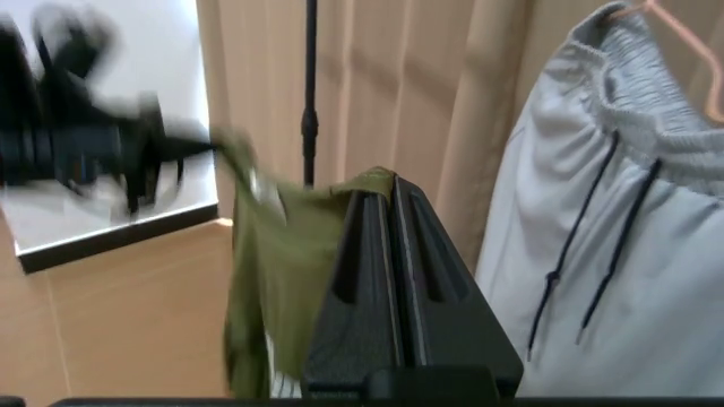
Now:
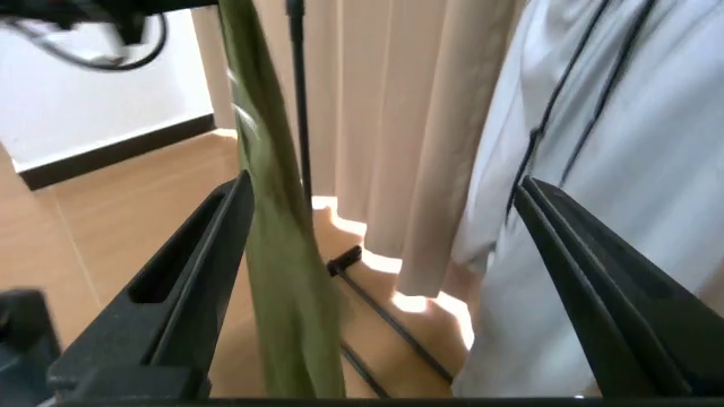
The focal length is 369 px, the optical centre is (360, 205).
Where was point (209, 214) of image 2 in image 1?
on the gripper
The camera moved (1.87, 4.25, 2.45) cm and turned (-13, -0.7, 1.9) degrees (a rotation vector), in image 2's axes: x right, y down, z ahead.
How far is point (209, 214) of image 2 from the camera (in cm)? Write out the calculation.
Match in image 1: it moves with the camera, so can't triangulate
Depth ≈ 11.5 cm
